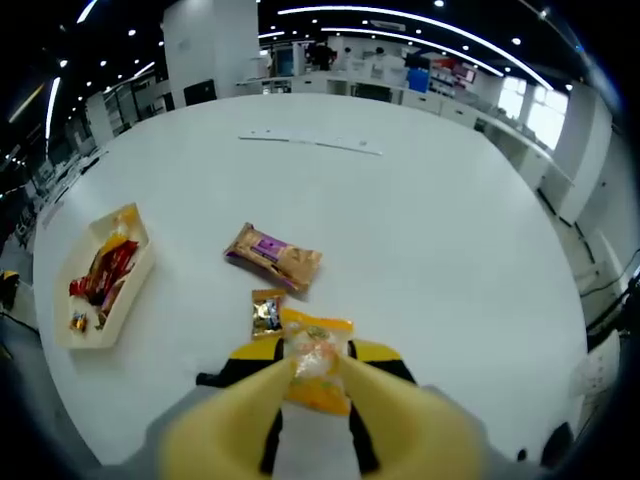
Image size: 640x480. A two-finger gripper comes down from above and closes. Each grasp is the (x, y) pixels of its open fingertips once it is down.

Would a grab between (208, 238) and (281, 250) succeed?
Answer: No

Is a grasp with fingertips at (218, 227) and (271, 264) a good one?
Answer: No

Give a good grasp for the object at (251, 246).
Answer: [[246, 288], [288, 234]]

